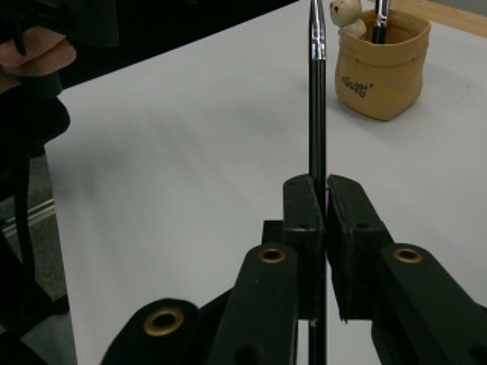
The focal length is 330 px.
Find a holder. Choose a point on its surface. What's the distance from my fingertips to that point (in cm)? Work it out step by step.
Where the fingertips would meet: pixel (316, 201), depth ≈ 11.2 cm
Holder: pixel (382, 67), depth ≈ 27.9 cm
Ahead = object depth - fingertip depth = 27.9 - 11.2 = 16.7 cm
Right of the fingertips ≈ 7.0 cm
Down from the fingertips ≈ -10.3 cm
Straight-line distance = sqrt(ahead^2 + right^2 + down^2) = sqrt(16.7^2 + 7.0^2 + (-10.3)^2) = 20.8 cm
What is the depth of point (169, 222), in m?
0.269
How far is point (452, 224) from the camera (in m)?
0.232
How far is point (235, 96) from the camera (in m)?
0.388
